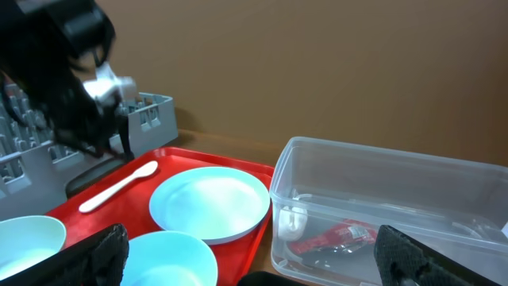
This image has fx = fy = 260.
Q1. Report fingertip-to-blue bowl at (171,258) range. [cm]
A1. 24.0 centimetres, roughly.

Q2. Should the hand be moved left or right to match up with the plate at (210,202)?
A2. Left, no doubt.

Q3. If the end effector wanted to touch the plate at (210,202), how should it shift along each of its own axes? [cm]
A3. Move 6.8 centimetres to the left, 19.1 centimetres down and 26.8 centimetres forward.

